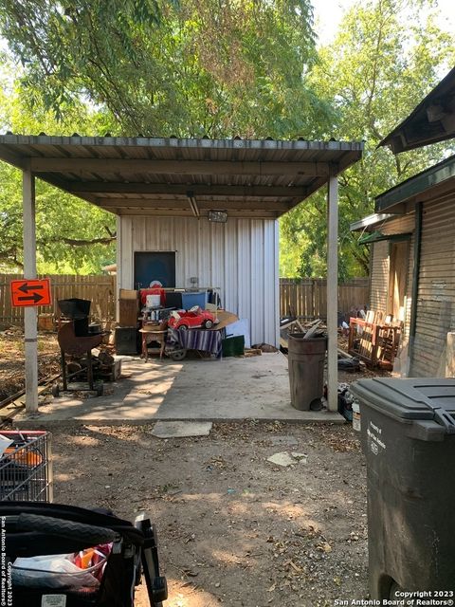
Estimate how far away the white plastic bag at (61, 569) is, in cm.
119.1
